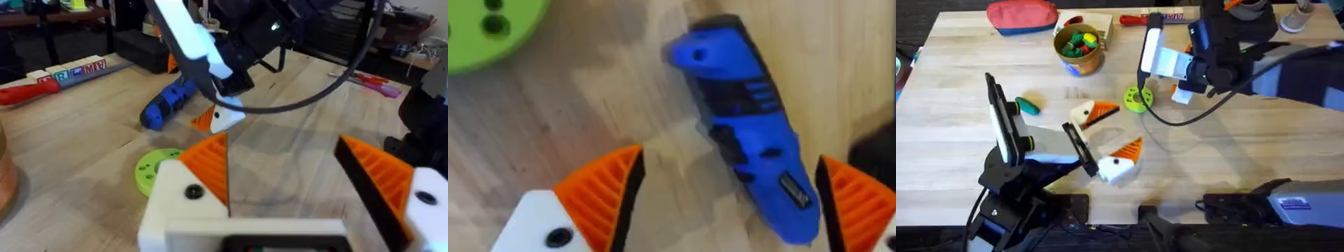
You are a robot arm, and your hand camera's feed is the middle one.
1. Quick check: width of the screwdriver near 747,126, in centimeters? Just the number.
4.7
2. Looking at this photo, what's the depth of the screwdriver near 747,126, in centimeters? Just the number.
21.4
